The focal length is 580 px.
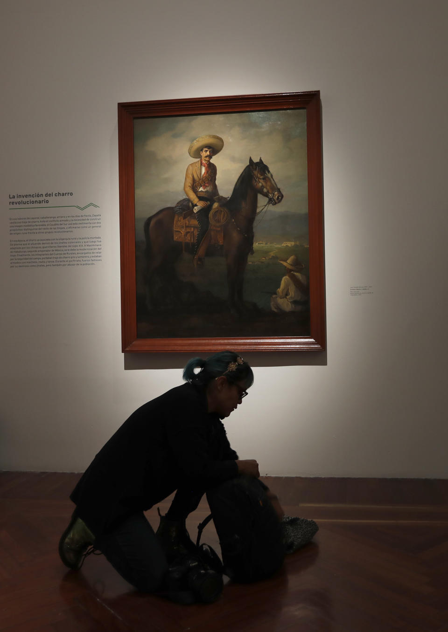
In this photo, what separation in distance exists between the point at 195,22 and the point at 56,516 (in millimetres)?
4491

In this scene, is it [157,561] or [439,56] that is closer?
[157,561]

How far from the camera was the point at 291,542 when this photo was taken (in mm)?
3699

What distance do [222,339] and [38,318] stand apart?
1.84m

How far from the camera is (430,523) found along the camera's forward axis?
4.09 meters

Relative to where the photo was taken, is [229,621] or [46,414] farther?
[46,414]

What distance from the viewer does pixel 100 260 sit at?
18.4 feet

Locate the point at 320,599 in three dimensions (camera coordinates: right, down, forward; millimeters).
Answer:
(509, 1494, 3076)

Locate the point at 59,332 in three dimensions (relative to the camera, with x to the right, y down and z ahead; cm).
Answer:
(-161, 16, 569)

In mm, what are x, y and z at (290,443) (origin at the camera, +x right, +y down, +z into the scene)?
(614, 1170, 5359)

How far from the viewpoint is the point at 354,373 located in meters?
5.28

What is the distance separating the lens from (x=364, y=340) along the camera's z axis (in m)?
5.27

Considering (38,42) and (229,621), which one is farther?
(38,42)

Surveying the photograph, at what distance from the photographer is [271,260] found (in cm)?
532

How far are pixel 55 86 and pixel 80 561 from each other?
4.34 metres

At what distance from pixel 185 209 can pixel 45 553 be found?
3.12m

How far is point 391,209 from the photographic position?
17.1 feet

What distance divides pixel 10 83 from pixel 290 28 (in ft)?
9.01

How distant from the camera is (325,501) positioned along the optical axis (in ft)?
15.3

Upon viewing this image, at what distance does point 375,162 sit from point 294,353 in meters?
1.86

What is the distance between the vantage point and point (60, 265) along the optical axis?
18.6 feet
